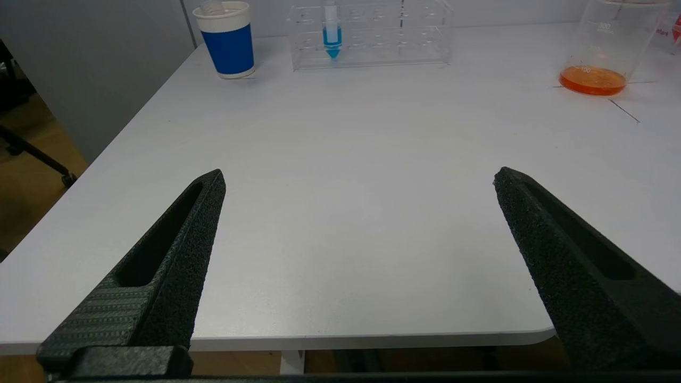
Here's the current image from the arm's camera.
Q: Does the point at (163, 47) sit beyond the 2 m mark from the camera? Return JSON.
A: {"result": false}
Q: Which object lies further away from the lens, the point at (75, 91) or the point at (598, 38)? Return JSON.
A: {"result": "point at (75, 91)"}
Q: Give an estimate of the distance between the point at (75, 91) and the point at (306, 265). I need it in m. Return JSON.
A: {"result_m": 0.917}
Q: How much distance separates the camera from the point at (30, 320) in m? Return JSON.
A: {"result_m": 0.235}
